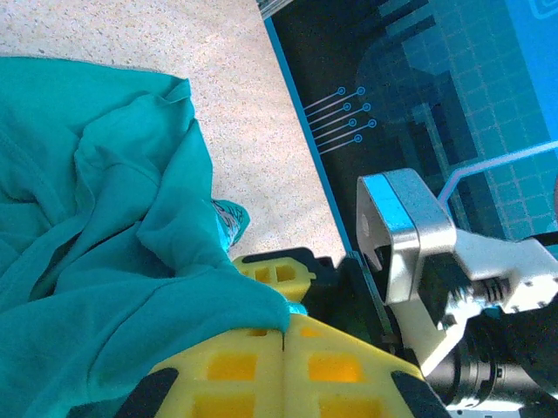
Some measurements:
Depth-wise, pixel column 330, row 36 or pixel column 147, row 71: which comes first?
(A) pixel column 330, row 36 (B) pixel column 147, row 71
B
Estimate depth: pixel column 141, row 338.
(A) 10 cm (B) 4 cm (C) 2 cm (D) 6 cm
A
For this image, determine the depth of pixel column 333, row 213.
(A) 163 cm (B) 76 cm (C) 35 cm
B
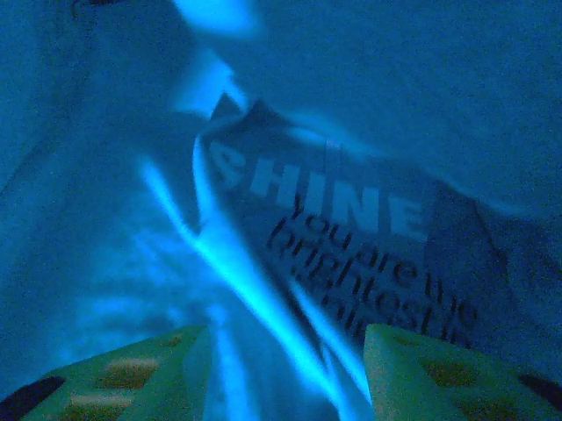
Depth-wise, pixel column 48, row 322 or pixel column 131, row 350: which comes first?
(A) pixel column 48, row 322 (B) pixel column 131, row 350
B
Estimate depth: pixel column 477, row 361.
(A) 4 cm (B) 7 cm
B
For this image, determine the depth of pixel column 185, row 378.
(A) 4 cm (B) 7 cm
B
